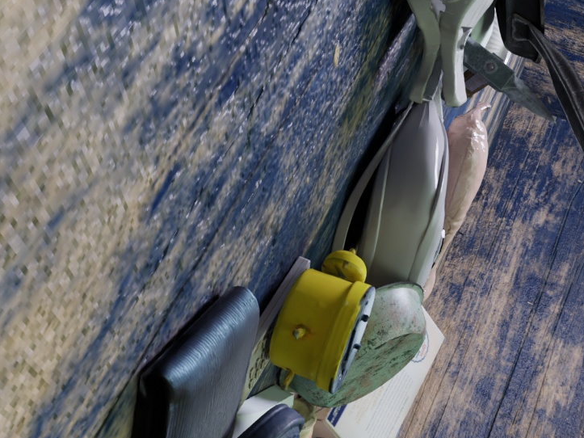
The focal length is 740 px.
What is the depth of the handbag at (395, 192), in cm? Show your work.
Edge pixels: (441, 103), (370, 282)
Actual size across the view ≈ 19.6 cm
Size in pixels = √((441 - 370)² + (282 - 103)²) = 193 px
Depth = focal length · actual size / size in pixels = 740 · 19.6 / 193 = 75.2 cm
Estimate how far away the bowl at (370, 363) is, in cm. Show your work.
Edge pixels: (420, 287), (310, 404)
Actual size across the view ≈ 14.5 cm
Size in pixels = √((420 - 310)² + (404 - 287)²) = 161 px
Depth = focal length · actual size / size in pixels = 740 · 14.5 / 161 = 66.6 cm
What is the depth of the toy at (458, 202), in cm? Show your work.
Edge pixels: (456, 117), (428, 297)
Actual size across the view ≈ 23.4 cm
Size in pixels = √((456 - 428)² + (297 - 117)²) = 182 px
Depth = focal length · actual size / size in pixels = 740 · 23.4 / 182 = 95.1 cm
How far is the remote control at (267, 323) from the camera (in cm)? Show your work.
Edge pixels: (300, 256), (240, 400)
Actual size across the view ≈ 11.1 cm
Size in pixels = √((300 - 240)² + (400 - 256)²) = 156 px
Depth = focal length · actual size / size in pixels = 740 · 11.1 / 156 = 52.7 cm
